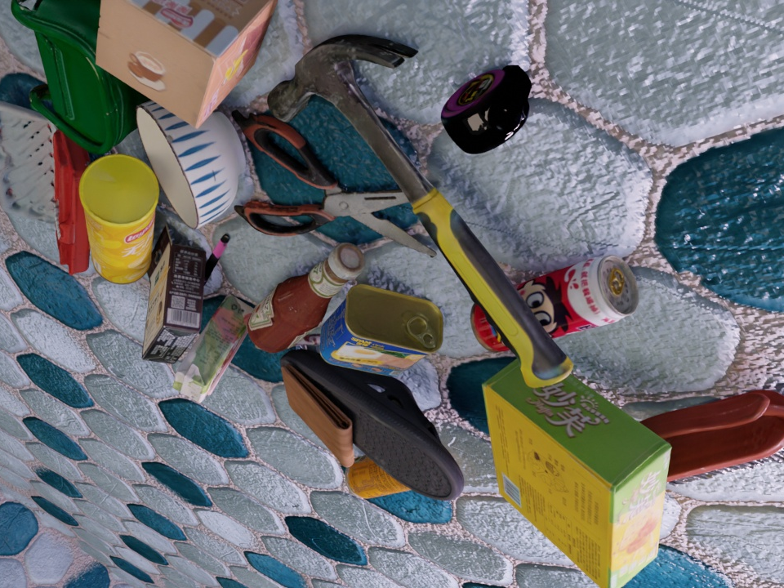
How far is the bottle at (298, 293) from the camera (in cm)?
77.6
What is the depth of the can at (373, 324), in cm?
74.6
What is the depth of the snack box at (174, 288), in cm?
86.9
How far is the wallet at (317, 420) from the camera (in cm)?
88.7
